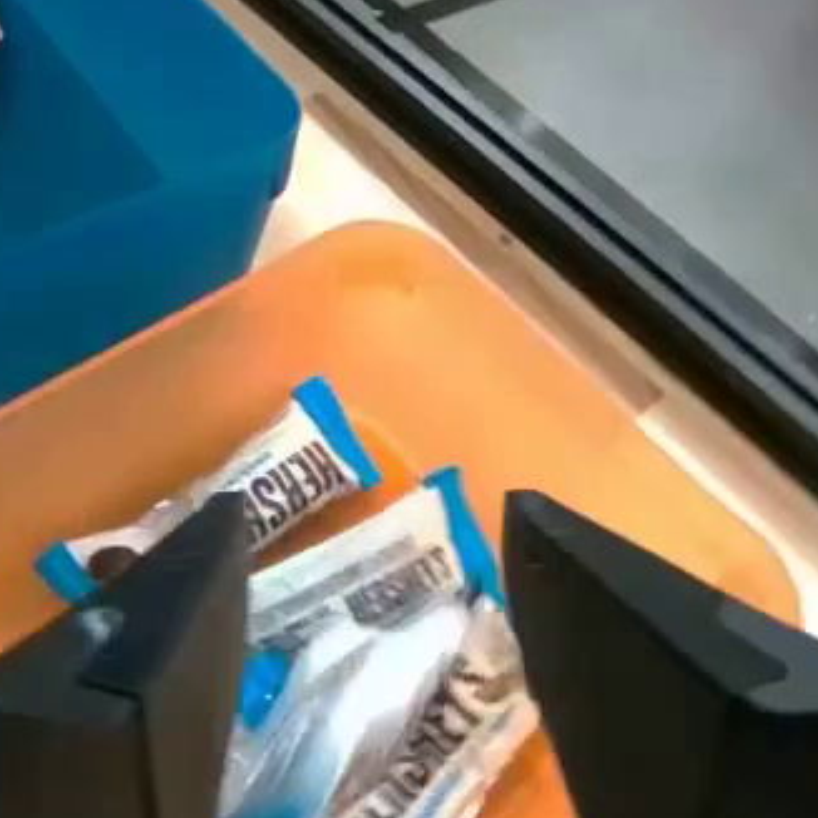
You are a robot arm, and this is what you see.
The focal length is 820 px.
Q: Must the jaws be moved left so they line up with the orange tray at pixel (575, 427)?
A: no
